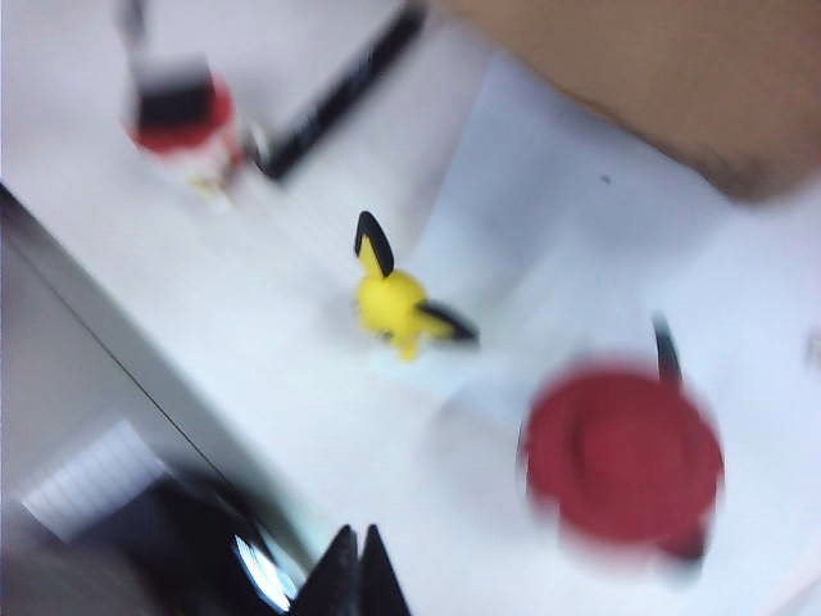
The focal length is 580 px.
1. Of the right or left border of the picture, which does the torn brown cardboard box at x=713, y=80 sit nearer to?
Right
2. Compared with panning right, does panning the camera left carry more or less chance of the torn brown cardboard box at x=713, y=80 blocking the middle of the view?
Less
